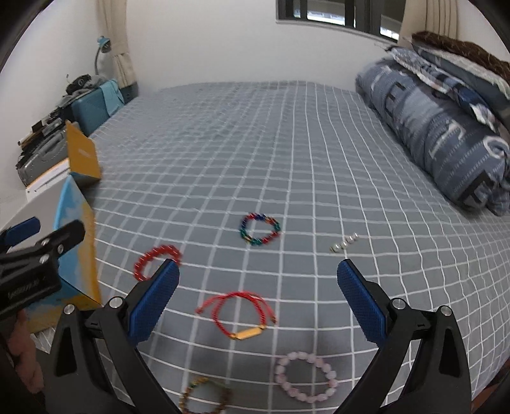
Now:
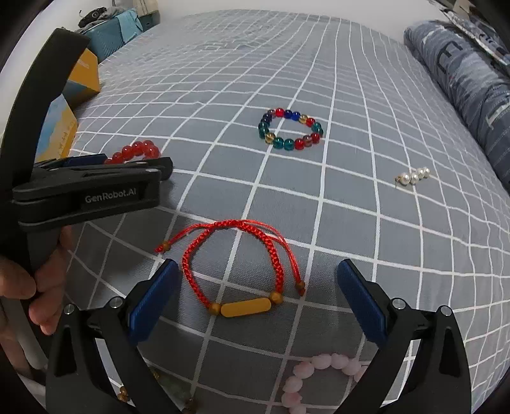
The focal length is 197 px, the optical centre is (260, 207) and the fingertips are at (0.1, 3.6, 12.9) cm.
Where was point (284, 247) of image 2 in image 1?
[263, 302]
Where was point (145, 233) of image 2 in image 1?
[186, 304]
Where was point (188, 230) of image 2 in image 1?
[212, 300]
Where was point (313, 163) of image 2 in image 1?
[275, 252]
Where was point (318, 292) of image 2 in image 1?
[285, 322]
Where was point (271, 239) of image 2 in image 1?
[255, 299]
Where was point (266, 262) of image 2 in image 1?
[255, 310]
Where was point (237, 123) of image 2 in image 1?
[226, 229]
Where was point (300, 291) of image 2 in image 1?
[274, 322]
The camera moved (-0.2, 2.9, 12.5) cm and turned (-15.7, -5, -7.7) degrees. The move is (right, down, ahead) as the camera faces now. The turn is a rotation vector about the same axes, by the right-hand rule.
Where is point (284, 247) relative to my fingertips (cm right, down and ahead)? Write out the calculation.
In image 1: (263, 302)
Lens distortion: too large to triangulate
Depth ≈ 12.4 cm
Right of the camera = (x − centre x) × depth ÷ focal length = (284 − 260) × 12.4 ÷ 197 = 1.5 cm
Down from the camera = (y − centre y) × depth ÷ focal length = (247 − 207) × 12.4 ÷ 197 = 2.5 cm
Offset = (right, down, depth) − fingertips = (1.5, 2.5, 12.4) − (0.1, 3.6, 12.9) = (1.4, -1.1, -0.5) cm
Is that point where the fingertips would close? maybe
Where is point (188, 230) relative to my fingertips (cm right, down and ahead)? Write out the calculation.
In image 1: (212, 300)
Lens distortion: too large to triangulate
Depth ≈ 12.8 cm
Right of the camera ≈ -4.9 cm
Down from the camera ≈ 1.6 cm
Offset = (right, down, depth) − fingertips = (-4.9, 1.6, 12.8) − (0.1, 3.6, 12.9) = (-5.0, -2.0, -0.1) cm
Is that point where the fingertips would close? no
